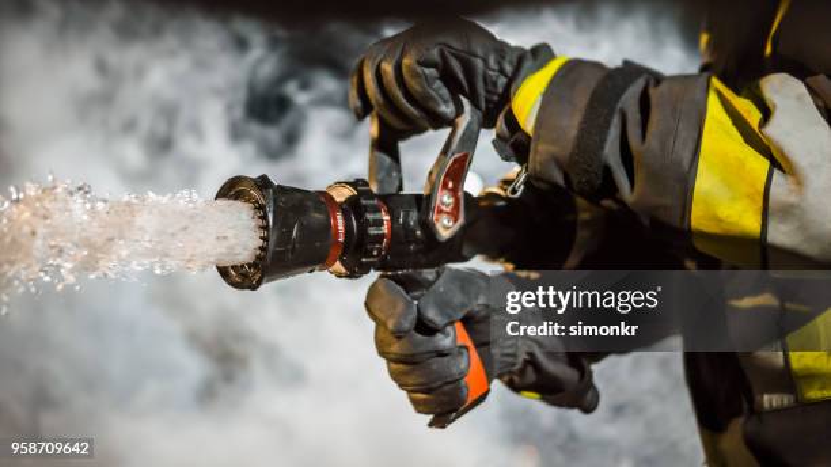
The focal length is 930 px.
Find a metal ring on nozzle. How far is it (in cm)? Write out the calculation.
Position in the image: (261, 212)
Endpoints: (246, 177), (247, 288)
Span in the image = √((247 − 246)² + (288 − 177)²) = 111 px
True span ≈ 9.7 cm
Depth = focal length × true span ÷ span in the image = 930 × 9.7 ÷ 111 = 81.3 cm
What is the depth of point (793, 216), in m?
0.757
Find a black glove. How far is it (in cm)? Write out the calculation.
Position in the image: (444, 361)
Endpoints: (365, 304), (596, 394)
Span in the image = √((596 − 365)² + (394 − 304)²) = 248 px
True span ≈ 25.5 cm
Depth = focal length × true span ÷ span in the image = 930 × 25.5 ÷ 248 = 95.6 cm
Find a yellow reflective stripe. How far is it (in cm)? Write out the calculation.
Position in the image: (728, 181)
Endpoints: (723, 83), (729, 261)
Span in the image = √((729 − 723)² + (261 − 83)²) = 178 px
True span ≈ 14.9 cm
Depth = focal length × true span ÷ span in the image = 930 × 14.9 ÷ 178 = 77.8 cm
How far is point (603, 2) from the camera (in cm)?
116.7
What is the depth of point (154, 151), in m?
1.197
